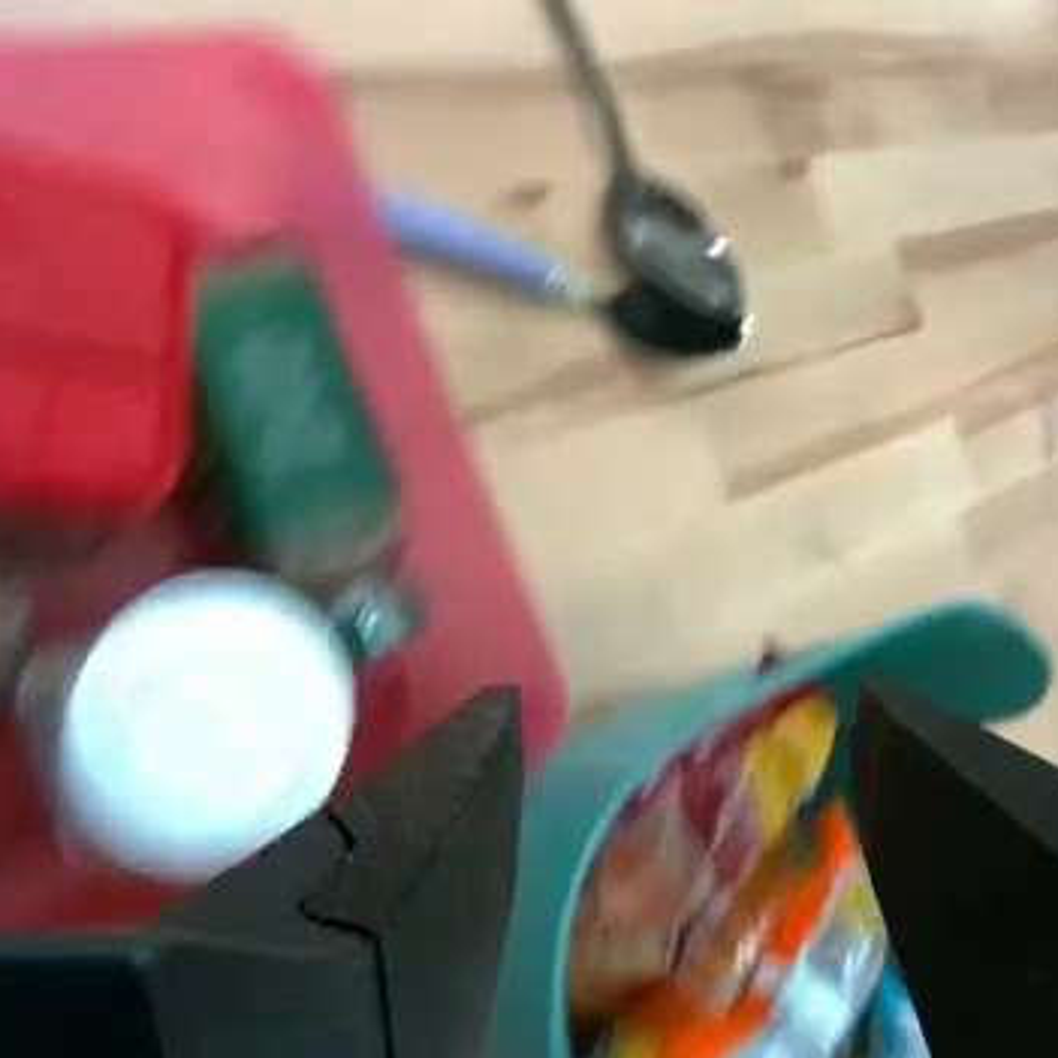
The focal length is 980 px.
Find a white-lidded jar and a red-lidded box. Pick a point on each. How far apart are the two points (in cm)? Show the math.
White-lidded jar: pixel (188, 712), depth ≈ 15.7 cm
Red-lidded box: pixel (34, 393), depth ≈ 17.3 cm
Difference in the image plane ≈ 6.4 cm
Depth difference = 17.3 - 15.7 = 1.6 cm
Total distance = √(difference in the image plane² + depth difference²) = √(6.4² + 1.6²) = 6.6 cm
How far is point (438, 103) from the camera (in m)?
0.329
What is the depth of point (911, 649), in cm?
26.2
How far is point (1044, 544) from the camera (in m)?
0.496
